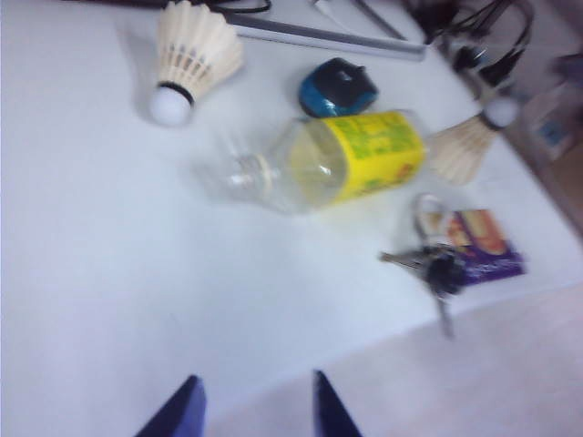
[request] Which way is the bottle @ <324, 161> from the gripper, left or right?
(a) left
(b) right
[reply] b
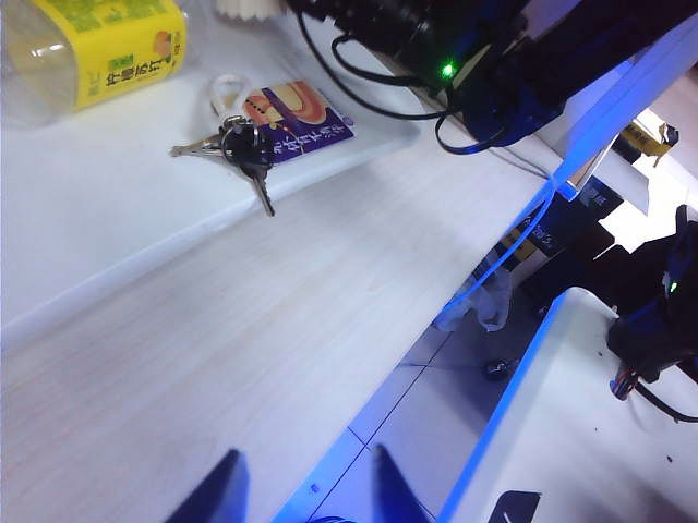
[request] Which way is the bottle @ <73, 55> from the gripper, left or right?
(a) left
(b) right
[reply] a
